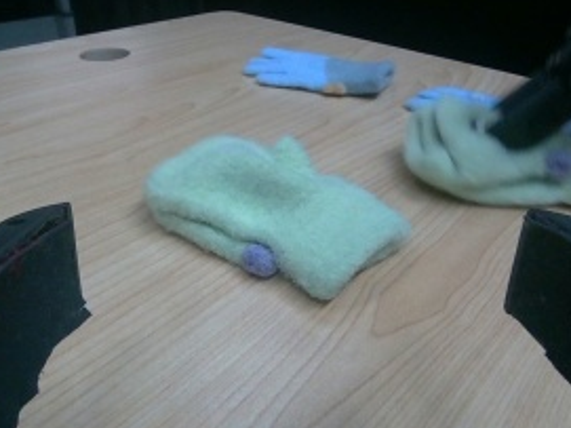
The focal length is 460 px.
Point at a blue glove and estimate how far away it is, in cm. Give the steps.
Location: (323, 74)
Opposite edges: (248, 64), (390, 82)
Size in the image = √((390 - 248)² + (82 - 64)²) = 143 px
Physical size ≈ 12.7 cm
Distance = focal length · physical size / size in the image = 460 · 12.7 / 143 = 40.9 cm
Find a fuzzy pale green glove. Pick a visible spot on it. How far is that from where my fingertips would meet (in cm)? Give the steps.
Where the fingertips would meet: pixel (289, 239), depth ≈ 11.4 cm
Fuzzy pale green glove: pixel (239, 195), depth ≈ 21.0 cm
Forward = object depth - fingertip depth = 21.0 - 11.4 = 9.6 cm
Right of the fingertips ≈ -1.5 cm
Down from the fingertips ≈ -1.4 cm
Total distance = √(forward² + right² + down²) = √(9.6² + (-1.5)² + (-1.4)²) = 9.8 cm
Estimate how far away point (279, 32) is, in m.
0.56
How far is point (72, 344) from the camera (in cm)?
16.1
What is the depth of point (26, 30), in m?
1.53
